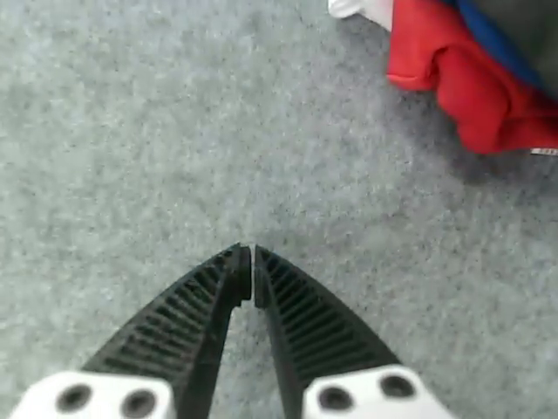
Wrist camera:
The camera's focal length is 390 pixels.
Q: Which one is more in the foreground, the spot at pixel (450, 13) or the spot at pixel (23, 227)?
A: the spot at pixel (450, 13)
